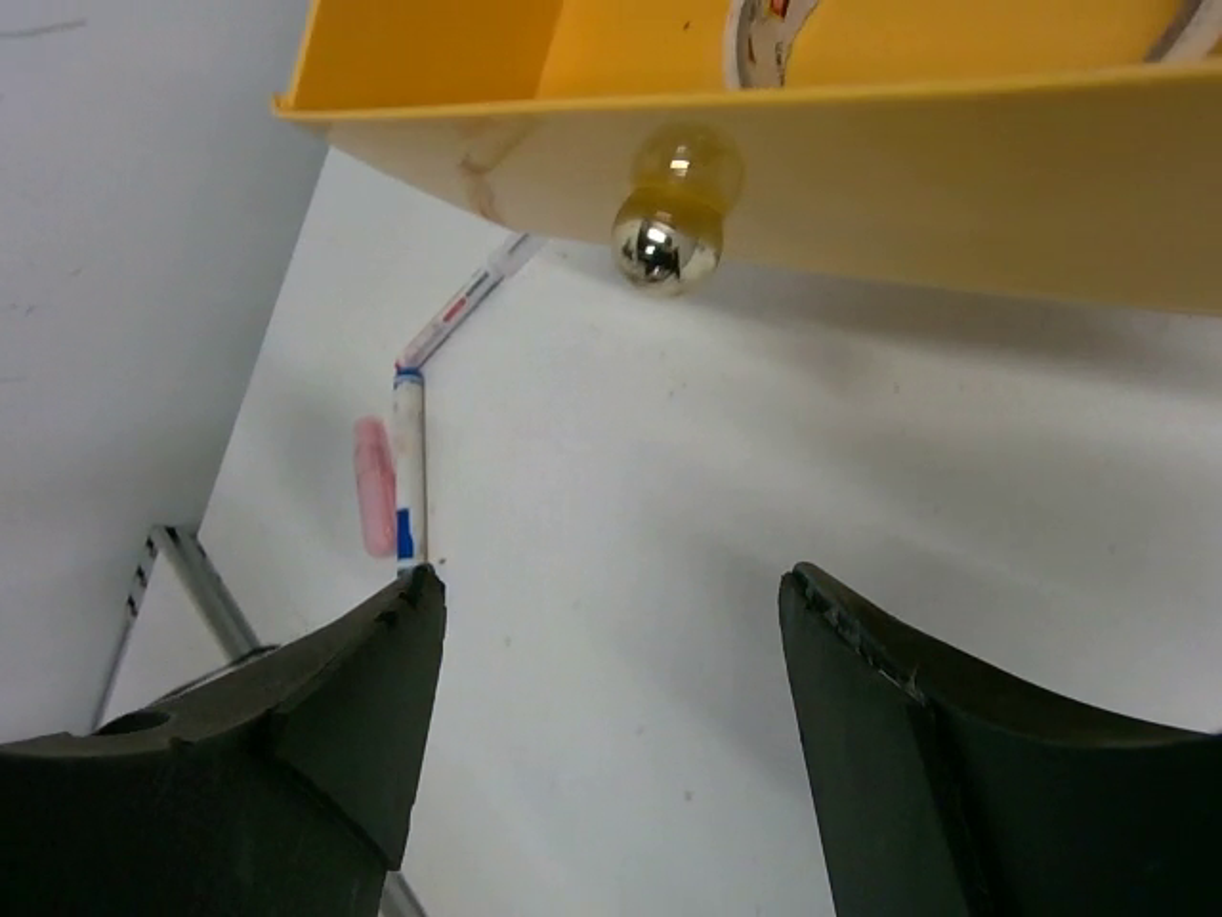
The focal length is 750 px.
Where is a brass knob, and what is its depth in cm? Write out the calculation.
Location: (684, 172)
Edges: (629, 197), (723, 223)
Size in pixels = sqrt((723 - 629)^2 + (223 - 197)^2) = 98 px
Real size ≈ 1.9 cm
Distance = focal length * real size / size in pixels = 750 * 1.9 / 98 = 14.5 cm
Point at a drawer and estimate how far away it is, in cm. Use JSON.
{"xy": [1041, 163], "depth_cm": 9.0}
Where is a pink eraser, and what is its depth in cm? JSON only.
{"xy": [371, 457], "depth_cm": 43.8}
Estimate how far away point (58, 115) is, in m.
0.508
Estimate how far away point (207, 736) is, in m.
0.068
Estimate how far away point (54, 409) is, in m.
0.579
